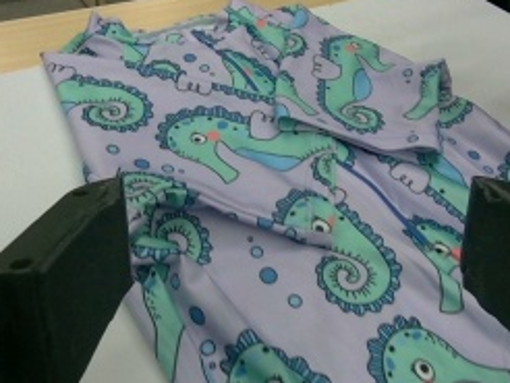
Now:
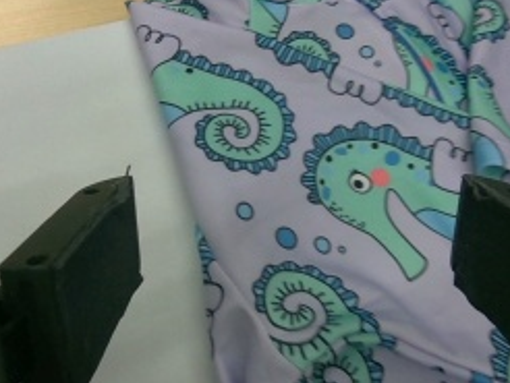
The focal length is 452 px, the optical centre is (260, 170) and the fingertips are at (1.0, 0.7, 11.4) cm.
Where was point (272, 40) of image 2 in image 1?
[137, 64]
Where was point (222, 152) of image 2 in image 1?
[100, 121]
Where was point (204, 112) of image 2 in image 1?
[89, 104]
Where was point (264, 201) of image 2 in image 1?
[127, 145]
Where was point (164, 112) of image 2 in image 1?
[63, 107]
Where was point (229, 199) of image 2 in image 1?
[102, 143]
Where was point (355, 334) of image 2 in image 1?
[170, 189]
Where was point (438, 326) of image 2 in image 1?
[240, 199]
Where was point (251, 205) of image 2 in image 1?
[118, 147]
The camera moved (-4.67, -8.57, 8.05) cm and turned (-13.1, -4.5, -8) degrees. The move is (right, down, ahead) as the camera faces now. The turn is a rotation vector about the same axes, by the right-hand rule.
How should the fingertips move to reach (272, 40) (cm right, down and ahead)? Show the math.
In image 1: (137, 64)
Lens distortion: small
Corrected for the turn = (137, 64) rotated by (13.1, 4.5, 8) degrees = (190, -65)
Disparity in y = -65 - 40 = -105 px
Pixels from centre = -65 - 170 = -235 px
Depth = (focal length * move down - pixels from centre * move ahead) / disparity = (452 * (-8.57) - (-235) * 8.05) / (-105) = (-3873.64 - (-1891.75)) / (-105) = -1981.89 / (-105) = 18.9 cm
Right of the camera = (x - centre x) * depth / focal length = (272 - 260) * 18.9 / 452 = 0.5 cm
Down from the camera = (y - centre y) * depth / focal length = (40 - 170) * 18.9 / 452 = -5.4 cm
Offset = (right, down, depth) - fingertips = (0.5, -5.4, 18.9) - (1.0, 0.7, 11.4) = (-0.5, -6.1, 7.5) cm
Is that point where the fingertips would close? no
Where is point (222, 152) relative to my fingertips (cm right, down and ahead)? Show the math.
In image 1: (100, 121)
Lens distortion: small
Corrected for the turn = (100, 121) rotated by (13.1, 4.5, 8) degrees = (147, -6)
Disparity in y = -6 - 152 = -158 px
Pixels from centre = -6 - 170 = -176 px
Depth = (focal length * move down - pixels from centre * move ahead) / disparity = (452 * (-8.57) - (-176) * 8.05) / (-158) = (-3873.64 - (-1416.8)) / (-158) = -2456.84 / (-158) = 15.5 cm
Right of the camera = (x - centre x) * depth / focal length = (222 - 260) * 15.5 / 452 = -1.3 cm
Down from the camera = (y - centre y) * depth / focal length = (152 - 170) * 15.5 / 452 = -0.6 cm
Offset = (right, down, depth) - fingertips = (-1.3, -0.6, 15.5) - (1.0, 0.7, 11.4) = (-2.3, -1.3, 4.1) cm
Is that point where the fingertips would close? no
